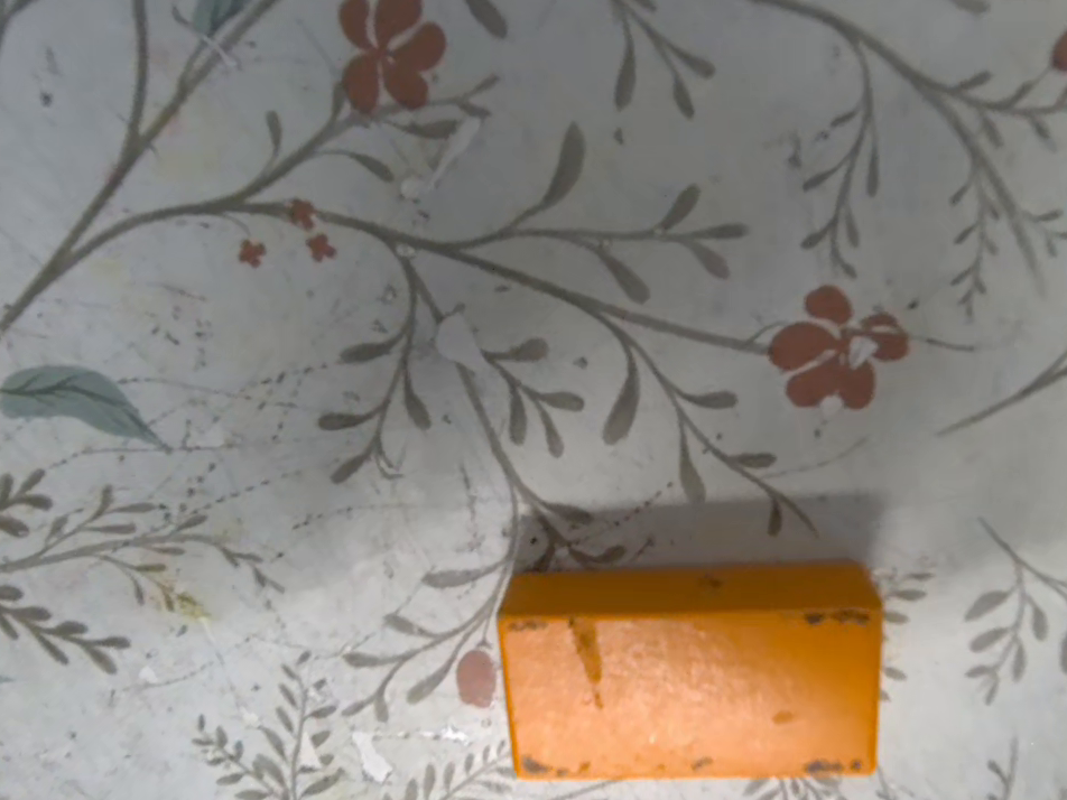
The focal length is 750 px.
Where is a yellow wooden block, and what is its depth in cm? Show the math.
Pixel: (680, 671)
Endpoints: (506, 679), (880, 668)
Span in the image = sqrt((880 - 506)**2 + (679 - 668)**2) = 374 px
True span ~ 5.7 cm
Distance from the camera = focal length * true span / span in the image = 750 * 5.7 / 374 = 11.4 cm
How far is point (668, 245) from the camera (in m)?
0.111
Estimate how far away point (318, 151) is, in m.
0.109
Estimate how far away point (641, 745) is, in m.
0.119
